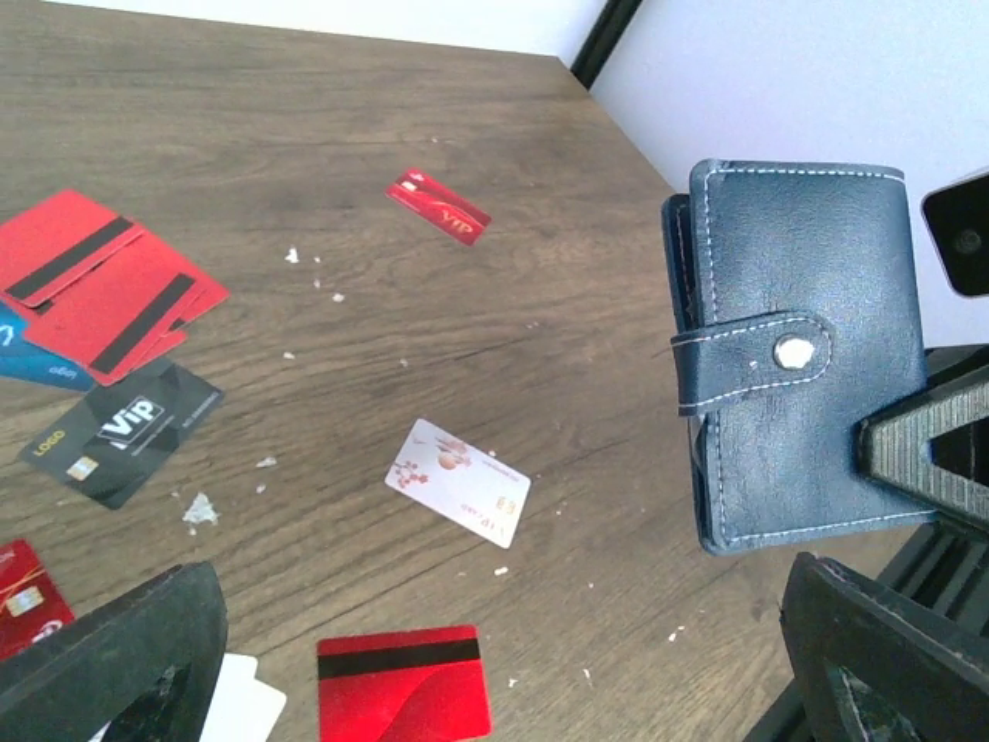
Input: With the photo rotated by two full turns, is the thin glossy red card near (410,687) to the left or right of the dark card near (115,439)? Format: JSON
Output: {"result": "right"}
Input: In a horizontally flipped copy of this photo, is the white card near (452,478) to the left or right of the dark card near (115,439)? Format: JSON
Output: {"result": "left"}
